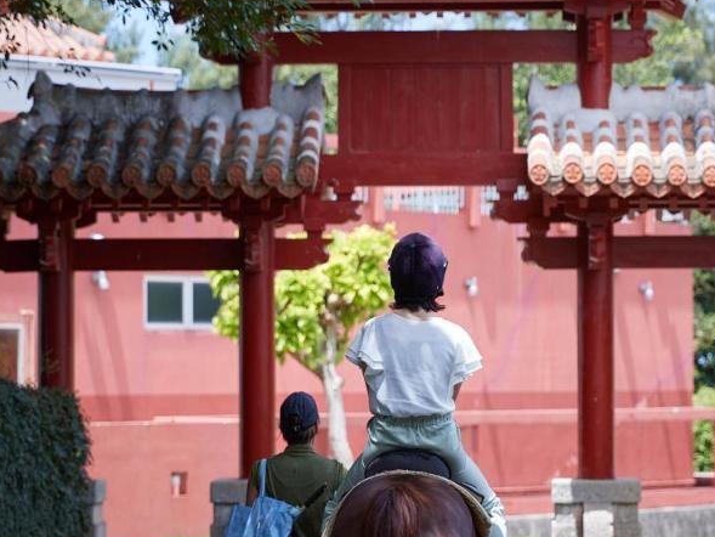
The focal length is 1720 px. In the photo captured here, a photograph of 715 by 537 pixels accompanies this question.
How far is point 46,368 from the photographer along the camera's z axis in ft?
49.0

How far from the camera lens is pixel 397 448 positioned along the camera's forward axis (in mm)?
6954

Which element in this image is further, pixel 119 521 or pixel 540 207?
pixel 119 521

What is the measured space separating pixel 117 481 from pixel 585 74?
45.1 feet

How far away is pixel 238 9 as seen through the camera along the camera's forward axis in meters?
10.3

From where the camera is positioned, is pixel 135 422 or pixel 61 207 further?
pixel 135 422

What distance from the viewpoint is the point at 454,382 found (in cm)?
695

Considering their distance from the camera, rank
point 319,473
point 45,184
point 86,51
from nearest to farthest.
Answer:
point 319,473
point 45,184
point 86,51

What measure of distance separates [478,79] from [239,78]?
2.11 metres

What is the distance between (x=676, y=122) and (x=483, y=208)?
1377 centimetres

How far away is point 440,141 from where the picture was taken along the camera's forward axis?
1515 centimetres

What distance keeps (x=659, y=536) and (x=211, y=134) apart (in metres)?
14.6

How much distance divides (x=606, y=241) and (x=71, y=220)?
4.68 m

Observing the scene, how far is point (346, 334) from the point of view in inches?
1040

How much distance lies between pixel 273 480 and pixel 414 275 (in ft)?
4.82

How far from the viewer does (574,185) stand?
46.6 feet

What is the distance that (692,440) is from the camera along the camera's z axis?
29.8 m

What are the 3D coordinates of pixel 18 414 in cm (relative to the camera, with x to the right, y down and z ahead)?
(-233, 101, 1188)

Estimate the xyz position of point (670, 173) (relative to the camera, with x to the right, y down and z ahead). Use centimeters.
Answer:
(260, -79, 1422)

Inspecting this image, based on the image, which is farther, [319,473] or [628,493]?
[628,493]

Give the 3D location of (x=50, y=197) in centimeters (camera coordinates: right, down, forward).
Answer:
(-254, -59, 1436)

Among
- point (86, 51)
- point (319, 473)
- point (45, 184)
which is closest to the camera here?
point (319, 473)

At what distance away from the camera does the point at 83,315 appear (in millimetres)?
27111
